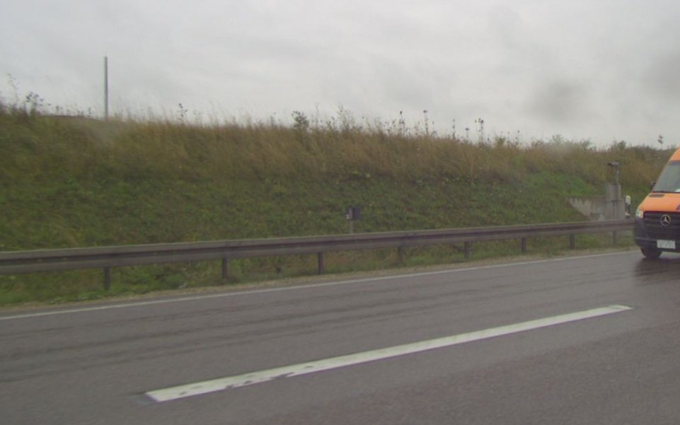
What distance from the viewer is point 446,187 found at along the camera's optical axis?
21041mm

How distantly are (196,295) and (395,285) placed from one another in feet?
9.43

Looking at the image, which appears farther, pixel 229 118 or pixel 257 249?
pixel 229 118

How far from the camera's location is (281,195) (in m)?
17.4

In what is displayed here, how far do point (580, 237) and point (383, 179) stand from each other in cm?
635

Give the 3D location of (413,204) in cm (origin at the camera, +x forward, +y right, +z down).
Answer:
(1930, 205, -21)

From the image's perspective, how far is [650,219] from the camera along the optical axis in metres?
14.0

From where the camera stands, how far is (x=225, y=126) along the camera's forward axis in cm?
1918

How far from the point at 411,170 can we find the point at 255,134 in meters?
4.70

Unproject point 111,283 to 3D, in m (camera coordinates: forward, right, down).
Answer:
(12.35, -3.84, 1.14)

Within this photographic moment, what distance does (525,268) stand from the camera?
1260 centimetres

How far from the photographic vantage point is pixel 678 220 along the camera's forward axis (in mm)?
13500

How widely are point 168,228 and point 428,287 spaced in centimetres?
678

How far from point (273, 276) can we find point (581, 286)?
18.6ft

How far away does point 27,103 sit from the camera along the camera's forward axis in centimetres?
1690

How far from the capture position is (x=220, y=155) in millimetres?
17826

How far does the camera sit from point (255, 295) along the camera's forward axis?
31.7ft

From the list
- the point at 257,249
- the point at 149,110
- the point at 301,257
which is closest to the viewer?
the point at 257,249

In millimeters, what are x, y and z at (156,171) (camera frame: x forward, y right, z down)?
(16423, -4145, -908)

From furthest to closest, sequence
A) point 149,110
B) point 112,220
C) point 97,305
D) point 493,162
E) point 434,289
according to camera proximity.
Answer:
point 493,162, point 149,110, point 112,220, point 434,289, point 97,305

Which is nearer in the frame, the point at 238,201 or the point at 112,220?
the point at 112,220

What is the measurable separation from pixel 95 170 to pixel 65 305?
7172 mm

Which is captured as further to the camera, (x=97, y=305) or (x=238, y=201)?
(x=238, y=201)
